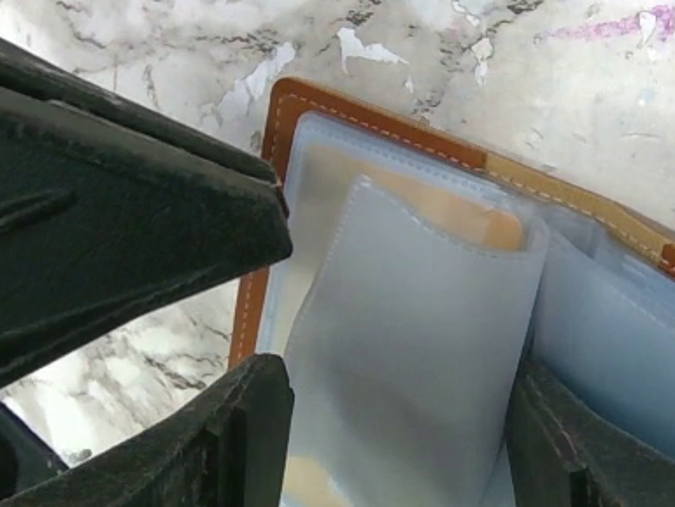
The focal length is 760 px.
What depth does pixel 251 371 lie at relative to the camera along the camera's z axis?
5.26 inches

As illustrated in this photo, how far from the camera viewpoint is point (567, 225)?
13.4cm

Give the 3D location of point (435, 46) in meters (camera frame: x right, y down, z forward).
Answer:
(0.020, -0.042, 0.155)

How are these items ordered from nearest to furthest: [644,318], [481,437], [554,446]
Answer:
1. [554,446]
2. [644,318]
3. [481,437]

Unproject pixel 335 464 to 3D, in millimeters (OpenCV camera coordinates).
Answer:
(0, 45, 161)

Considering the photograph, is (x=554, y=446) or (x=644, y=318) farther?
(x=644, y=318)

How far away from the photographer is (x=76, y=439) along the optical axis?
288mm

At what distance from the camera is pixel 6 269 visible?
0.127 m

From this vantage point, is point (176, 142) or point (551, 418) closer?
point (551, 418)

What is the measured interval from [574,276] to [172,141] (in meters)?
0.072

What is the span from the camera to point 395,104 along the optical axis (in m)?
0.163

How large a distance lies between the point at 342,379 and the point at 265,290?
0.034m

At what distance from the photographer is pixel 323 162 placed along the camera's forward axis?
0.525 ft

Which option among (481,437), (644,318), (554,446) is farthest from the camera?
(481,437)

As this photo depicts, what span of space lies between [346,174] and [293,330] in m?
0.034

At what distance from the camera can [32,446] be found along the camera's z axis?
1.038 feet

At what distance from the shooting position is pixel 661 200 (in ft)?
0.413

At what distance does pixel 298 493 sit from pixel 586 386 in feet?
0.252

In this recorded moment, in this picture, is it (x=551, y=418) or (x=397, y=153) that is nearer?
(x=551, y=418)

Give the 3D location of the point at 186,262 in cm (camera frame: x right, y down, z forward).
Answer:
(-2.5, 0.2, 13.3)

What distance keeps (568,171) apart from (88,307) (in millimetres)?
88

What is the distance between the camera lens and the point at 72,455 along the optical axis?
291 mm

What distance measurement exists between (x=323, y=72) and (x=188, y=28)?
5.1 centimetres
